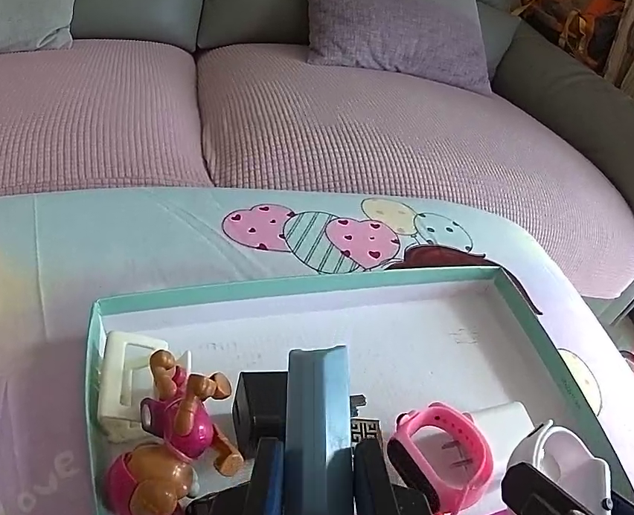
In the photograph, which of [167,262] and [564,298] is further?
[564,298]

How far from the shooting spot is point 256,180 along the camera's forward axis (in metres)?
0.476

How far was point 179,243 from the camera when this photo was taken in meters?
0.327

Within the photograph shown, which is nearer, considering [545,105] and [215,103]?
[215,103]

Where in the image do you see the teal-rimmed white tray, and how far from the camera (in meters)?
[286, 290], 0.282 meters

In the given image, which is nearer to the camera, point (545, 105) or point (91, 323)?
point (91, 323)

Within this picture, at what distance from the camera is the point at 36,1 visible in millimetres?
581

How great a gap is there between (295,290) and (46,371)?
0.524ft

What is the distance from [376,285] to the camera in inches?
12.06

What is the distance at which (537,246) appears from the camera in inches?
18.42

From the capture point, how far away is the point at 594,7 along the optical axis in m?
1.013

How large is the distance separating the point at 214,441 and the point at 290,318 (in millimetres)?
117

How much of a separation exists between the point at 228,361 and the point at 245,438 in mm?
70

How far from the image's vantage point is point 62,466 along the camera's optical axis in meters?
0.187

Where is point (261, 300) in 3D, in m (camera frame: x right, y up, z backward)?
(-0.034, -0.026, -0.279)

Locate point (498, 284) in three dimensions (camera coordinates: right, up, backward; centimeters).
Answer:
(14.2, -1.8, -33.8)

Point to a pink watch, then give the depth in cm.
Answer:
[439,449], 23.8 cm

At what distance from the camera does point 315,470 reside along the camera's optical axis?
10.3 cm

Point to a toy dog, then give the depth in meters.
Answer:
[182, 427], 0.172 meters

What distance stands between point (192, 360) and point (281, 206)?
17.8cm
